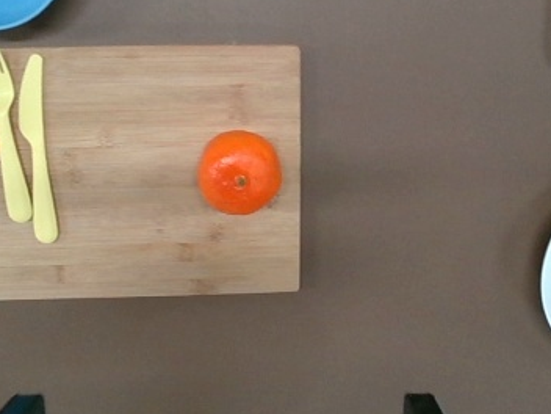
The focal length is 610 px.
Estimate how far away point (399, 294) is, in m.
0.62
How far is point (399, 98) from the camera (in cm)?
57.7
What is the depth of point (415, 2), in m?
0.56
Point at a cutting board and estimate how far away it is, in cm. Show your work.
Pixel: (132, 112)
Edge pixels: (120, 45), (125, 296)
Size in pixels = √((125 - 120)² + (296 - 45)²) = 251 px
Physical size ≈ 23.7 cm
Depth = focal length × physical size / size in pixels = 610 × 23.7 / 251 = 57.6 cm
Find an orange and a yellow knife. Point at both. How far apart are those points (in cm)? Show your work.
Orange: pixel (240, 163), depth ≈ 50.8 cm
Yellow knife: pixel (32, 88), depth ≈ 53.5 cm
Difference in the image plane ≈ 19.7 cm
Depth difference = 53.5 - 50.8 = 2.7 cm
Distance = √(difference in the image plane² + depth difference²) = √(19.7² + 2.7²) = 19.9 cm
